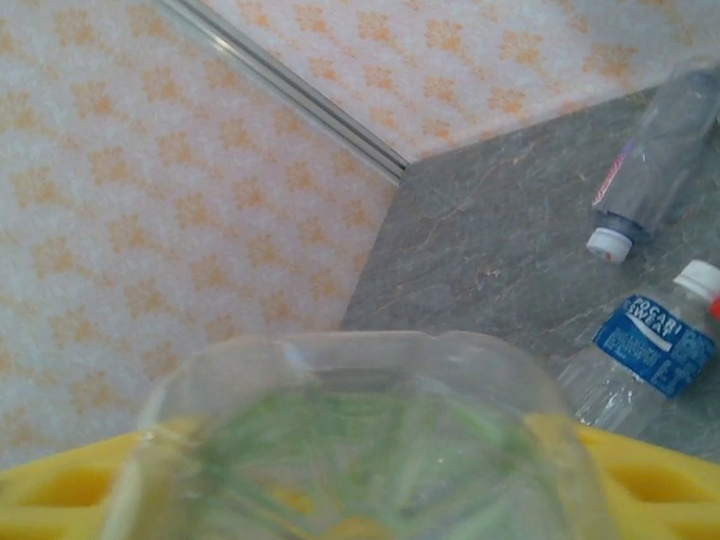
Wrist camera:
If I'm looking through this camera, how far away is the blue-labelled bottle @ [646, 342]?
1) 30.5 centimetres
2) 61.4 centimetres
1)
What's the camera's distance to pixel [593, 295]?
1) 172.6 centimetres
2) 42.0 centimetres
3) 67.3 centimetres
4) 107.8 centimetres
2)
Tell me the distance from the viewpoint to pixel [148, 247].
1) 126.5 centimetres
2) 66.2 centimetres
2)
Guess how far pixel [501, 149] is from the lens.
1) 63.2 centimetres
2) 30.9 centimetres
1)
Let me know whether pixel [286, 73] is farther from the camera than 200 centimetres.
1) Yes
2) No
2)
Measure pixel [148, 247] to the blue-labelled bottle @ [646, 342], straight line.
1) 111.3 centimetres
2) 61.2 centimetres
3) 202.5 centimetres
2)
